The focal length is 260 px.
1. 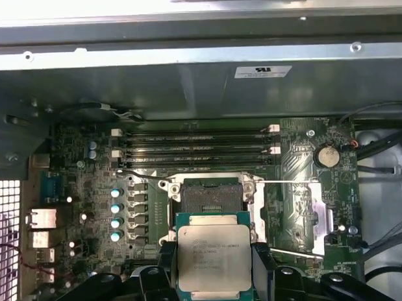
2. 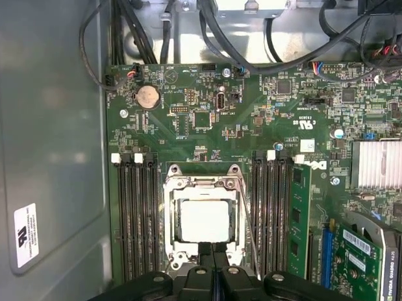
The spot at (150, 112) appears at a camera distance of 23.8 cm.
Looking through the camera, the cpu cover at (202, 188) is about 23.4 cm away.
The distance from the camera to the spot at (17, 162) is 12.7 cm.
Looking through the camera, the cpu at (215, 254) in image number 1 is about 15.0 cm away.
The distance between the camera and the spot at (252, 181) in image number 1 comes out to 24.5 cm.
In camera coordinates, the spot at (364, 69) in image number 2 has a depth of 23.1 cm.
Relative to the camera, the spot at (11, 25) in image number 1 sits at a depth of 10.8 cm.
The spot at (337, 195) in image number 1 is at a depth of 24.9 cm.
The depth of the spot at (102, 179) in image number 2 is 23.5 cm.
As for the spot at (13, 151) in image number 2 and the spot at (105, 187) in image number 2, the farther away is the spot at (105, 187) in image number 2.
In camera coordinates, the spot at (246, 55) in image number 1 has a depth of 10.8 cm.
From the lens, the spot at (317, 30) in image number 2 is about 24.2 cm away.
